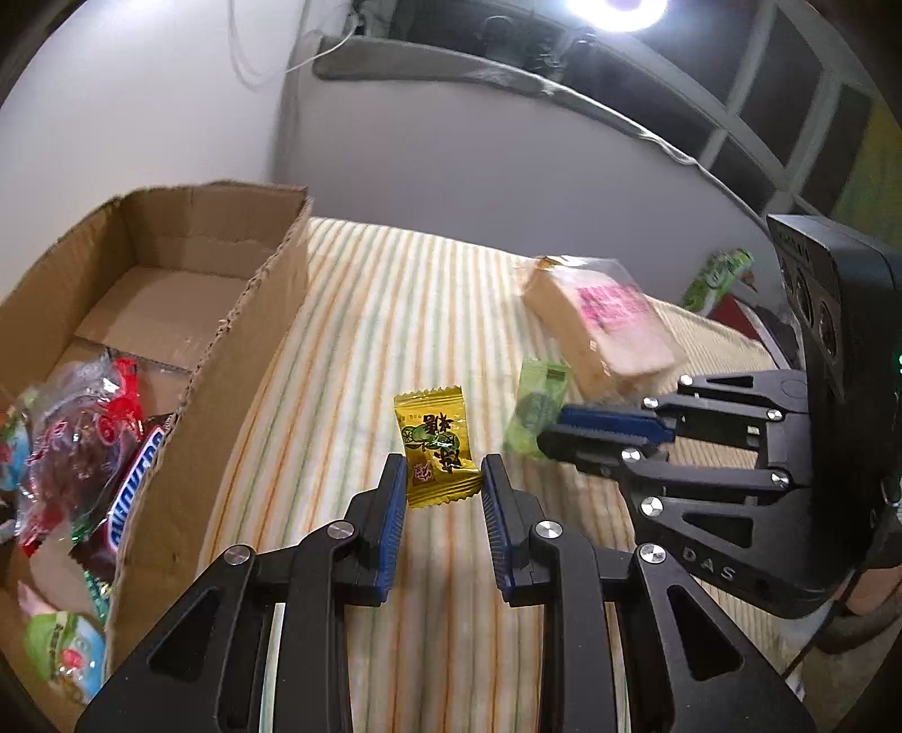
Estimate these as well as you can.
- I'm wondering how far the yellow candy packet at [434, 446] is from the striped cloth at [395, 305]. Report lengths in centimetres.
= 11.1
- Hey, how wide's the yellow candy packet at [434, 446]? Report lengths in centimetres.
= 2.4
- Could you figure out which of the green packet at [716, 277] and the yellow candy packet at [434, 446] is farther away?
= green packet
